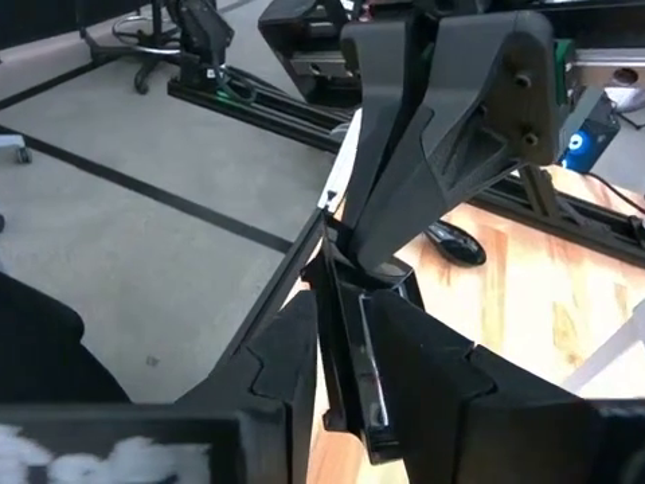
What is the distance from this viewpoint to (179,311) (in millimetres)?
1274

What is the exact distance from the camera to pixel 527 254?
475 mm

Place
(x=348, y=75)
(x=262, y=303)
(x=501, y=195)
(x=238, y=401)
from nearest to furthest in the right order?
(x=238, y=401)
(x=348, y=75)
(x=262, y=303)
(x=501, y=195)

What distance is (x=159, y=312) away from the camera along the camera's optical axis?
1.257 m

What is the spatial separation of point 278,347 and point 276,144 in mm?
2028

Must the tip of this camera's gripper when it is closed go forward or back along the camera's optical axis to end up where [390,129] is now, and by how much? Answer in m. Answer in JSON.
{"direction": "forward", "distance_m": 0.021}

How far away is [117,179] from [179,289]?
1.969 feet

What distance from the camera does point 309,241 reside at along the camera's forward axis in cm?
42.2

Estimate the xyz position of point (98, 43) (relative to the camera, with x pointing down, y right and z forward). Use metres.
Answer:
(-1.047, -1.182, 2.274)

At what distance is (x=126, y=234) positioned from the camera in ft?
4.760

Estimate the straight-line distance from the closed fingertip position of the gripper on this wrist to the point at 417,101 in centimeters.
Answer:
7.2

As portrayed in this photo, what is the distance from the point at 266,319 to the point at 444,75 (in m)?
0.260

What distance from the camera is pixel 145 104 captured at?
2.065 meters

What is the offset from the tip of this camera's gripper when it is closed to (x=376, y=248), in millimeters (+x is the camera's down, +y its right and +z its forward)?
(-16, 7, 17)

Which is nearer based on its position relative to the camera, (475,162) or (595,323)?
(475,162)

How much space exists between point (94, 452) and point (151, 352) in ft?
4.067

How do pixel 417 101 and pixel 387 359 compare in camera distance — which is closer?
pixel 387 359

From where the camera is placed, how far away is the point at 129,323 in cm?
121.2

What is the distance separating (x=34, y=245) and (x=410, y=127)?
59.98 inches

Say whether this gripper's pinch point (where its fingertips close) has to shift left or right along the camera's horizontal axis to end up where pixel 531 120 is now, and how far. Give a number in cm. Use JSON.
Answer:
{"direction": "right", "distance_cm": 5.5}

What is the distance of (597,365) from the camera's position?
250mm

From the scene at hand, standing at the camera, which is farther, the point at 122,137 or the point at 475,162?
the point at 122,137

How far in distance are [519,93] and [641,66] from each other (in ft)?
0.098

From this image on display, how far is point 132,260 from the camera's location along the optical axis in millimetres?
1375

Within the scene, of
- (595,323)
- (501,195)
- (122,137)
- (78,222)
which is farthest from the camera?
(122,137)

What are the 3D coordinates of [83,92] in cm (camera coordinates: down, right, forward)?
(-70.7, -112.6, 203.4)

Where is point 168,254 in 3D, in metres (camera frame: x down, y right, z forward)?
(0.041, -0.502, 1.424)
